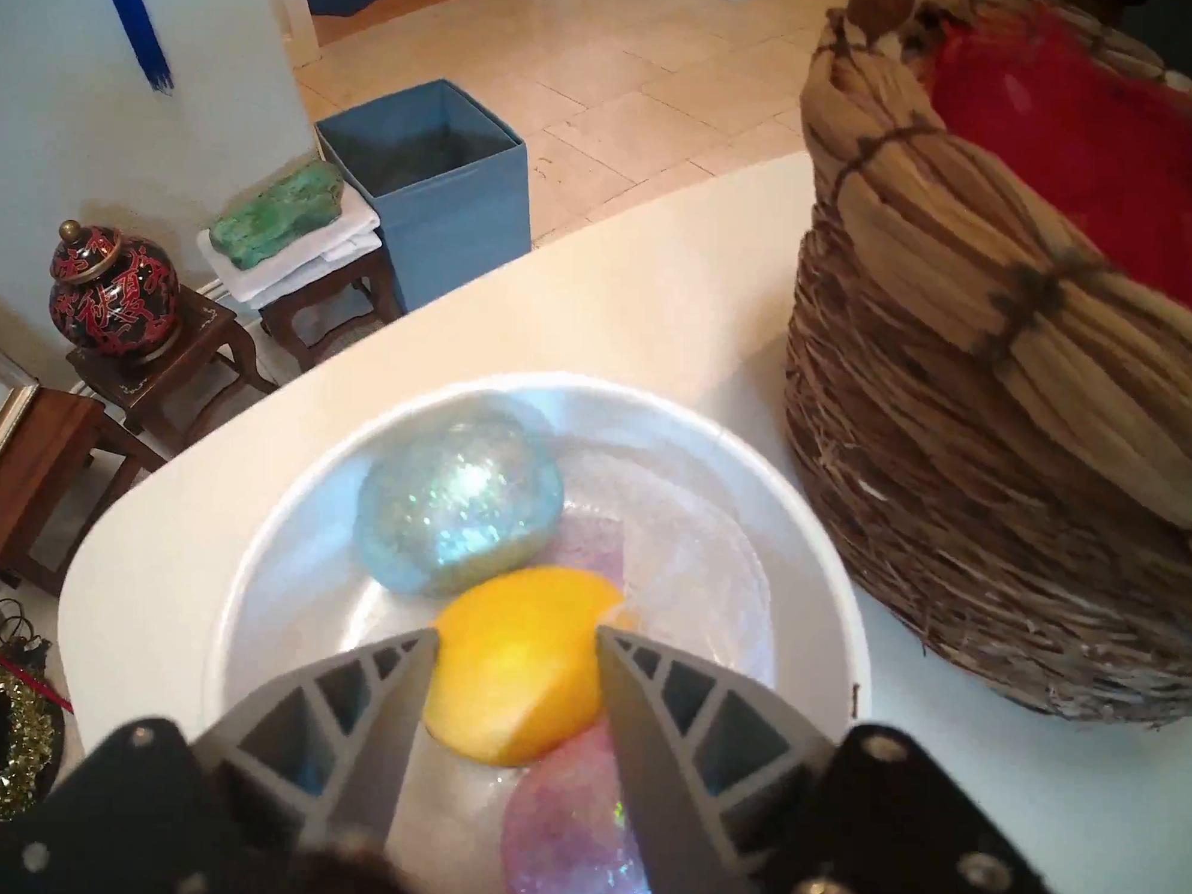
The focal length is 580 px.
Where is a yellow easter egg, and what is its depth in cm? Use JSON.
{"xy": [521, 670], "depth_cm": 11.4}
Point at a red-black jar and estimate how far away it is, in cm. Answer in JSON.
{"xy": [113, 289], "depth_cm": 81.8}
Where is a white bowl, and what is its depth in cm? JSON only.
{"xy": [823, 573], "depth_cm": 12.0}
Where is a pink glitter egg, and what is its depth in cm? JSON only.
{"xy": [573, 864], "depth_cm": 10.0}
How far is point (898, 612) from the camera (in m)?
0.157
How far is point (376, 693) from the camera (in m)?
0.096
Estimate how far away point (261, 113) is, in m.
1.033
